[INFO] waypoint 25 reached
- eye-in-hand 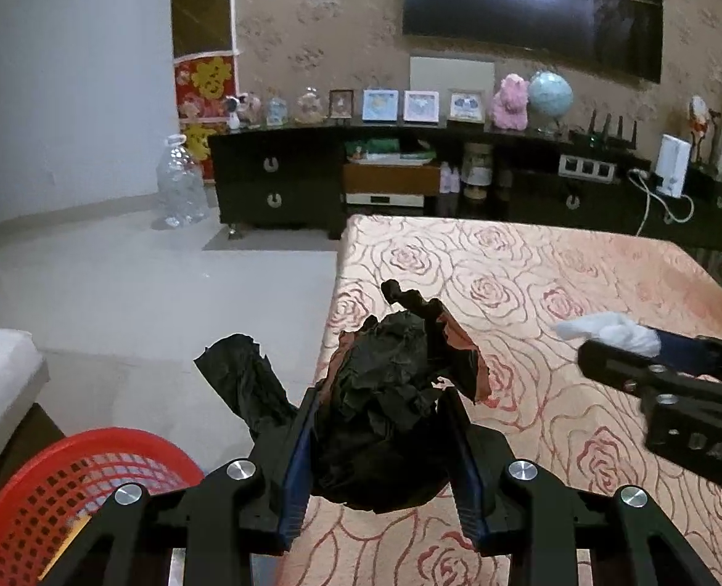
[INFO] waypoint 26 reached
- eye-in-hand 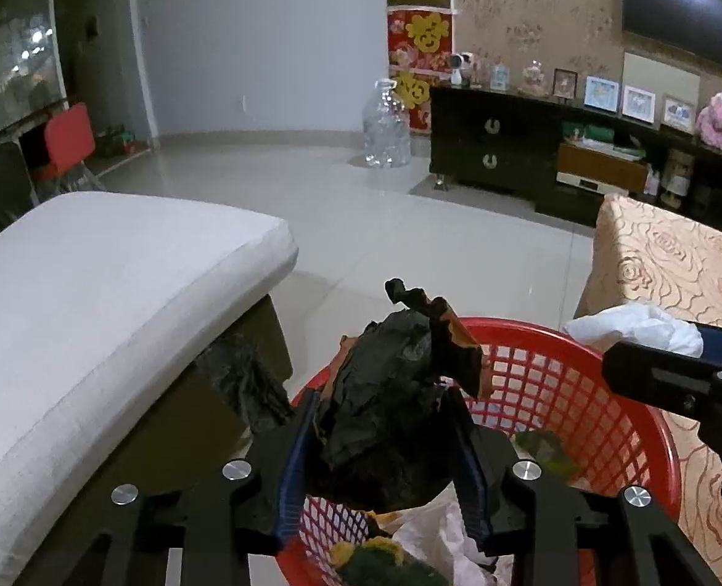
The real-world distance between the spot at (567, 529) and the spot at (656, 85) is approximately 1.8 meters.
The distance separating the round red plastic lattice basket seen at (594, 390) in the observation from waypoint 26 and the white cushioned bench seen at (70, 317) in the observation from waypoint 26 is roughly 0.5 meters.
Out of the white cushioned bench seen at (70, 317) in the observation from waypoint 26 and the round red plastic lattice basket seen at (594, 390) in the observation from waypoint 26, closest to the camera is the round red plastic lattice basket.
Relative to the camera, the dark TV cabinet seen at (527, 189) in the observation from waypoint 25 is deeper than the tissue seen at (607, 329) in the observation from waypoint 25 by 1.1 meters.
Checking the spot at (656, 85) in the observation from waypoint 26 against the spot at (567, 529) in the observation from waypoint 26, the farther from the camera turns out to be the spot at (656, 85) in the observation from waypoint 26.
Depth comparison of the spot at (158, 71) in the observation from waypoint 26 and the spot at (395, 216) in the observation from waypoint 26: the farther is the spot at (158, 71) in the observation from waypoint 26.
